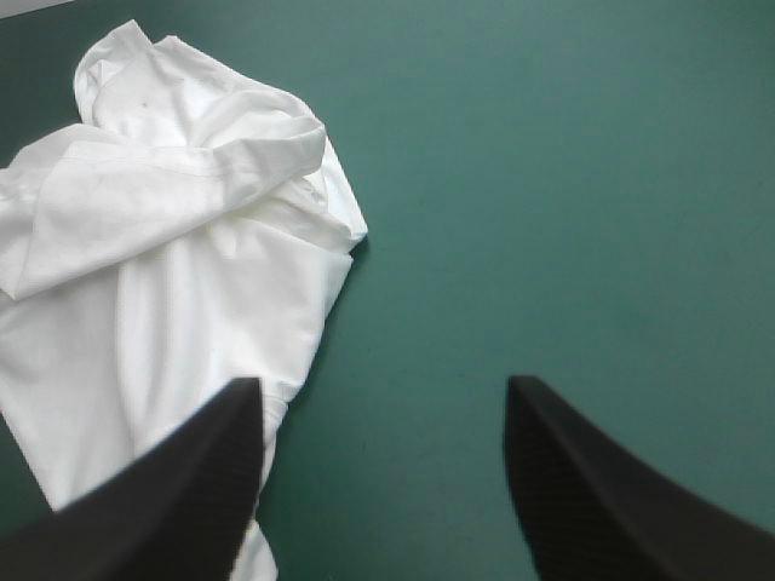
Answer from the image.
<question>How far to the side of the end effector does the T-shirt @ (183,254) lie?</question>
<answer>134mm left, roughly.</answer>
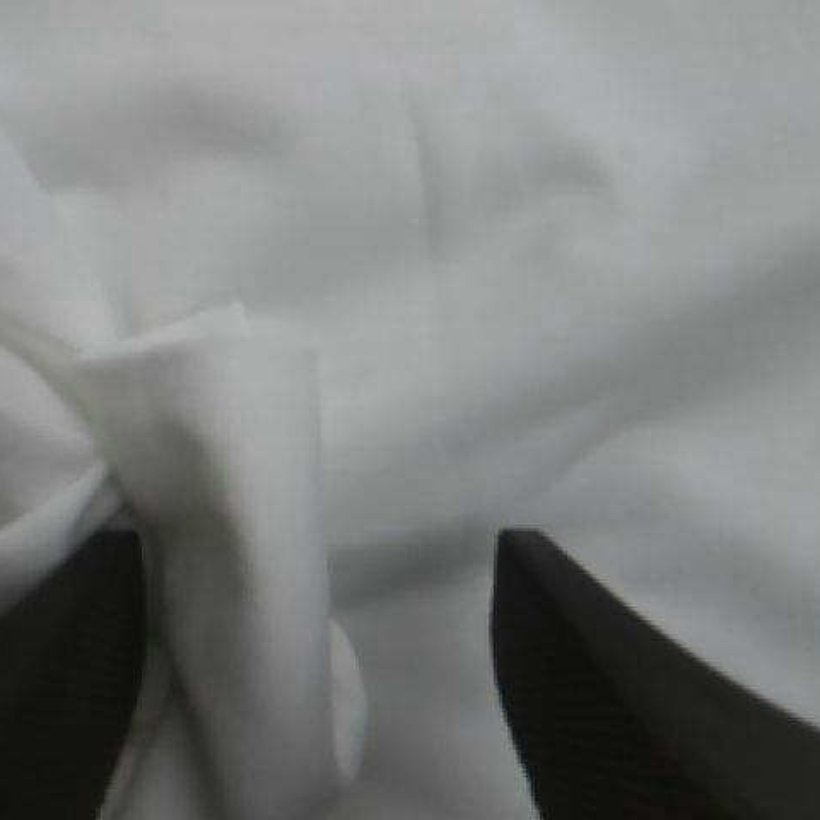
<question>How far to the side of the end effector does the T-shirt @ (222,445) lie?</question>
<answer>15mm left, roughly.</answer>
